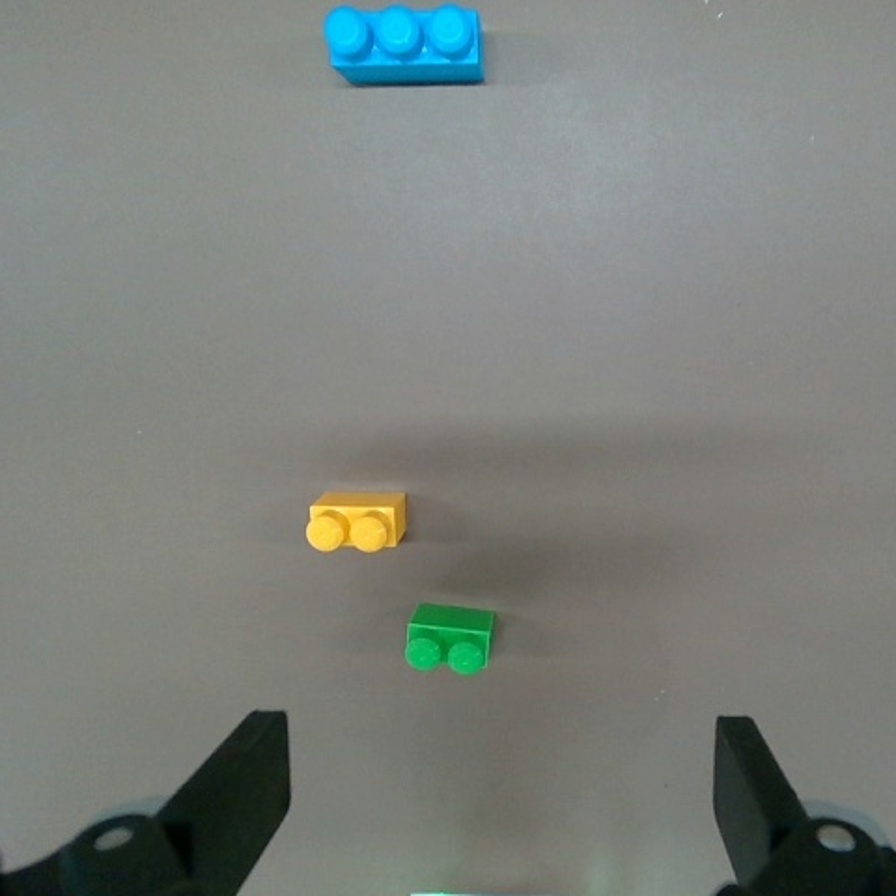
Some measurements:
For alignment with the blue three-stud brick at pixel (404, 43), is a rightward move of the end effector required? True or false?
false
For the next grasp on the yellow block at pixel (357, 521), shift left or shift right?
left
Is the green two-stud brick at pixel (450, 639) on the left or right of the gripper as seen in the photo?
left
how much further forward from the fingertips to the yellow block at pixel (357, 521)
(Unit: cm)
34.9cm
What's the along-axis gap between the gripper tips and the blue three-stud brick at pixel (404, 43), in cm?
30.8cm
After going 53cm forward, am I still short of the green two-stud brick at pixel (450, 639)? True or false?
false
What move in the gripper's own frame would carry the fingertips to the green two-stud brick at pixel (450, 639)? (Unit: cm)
left: 6.5cm, down: 10.8cm, forward: 37.0cm
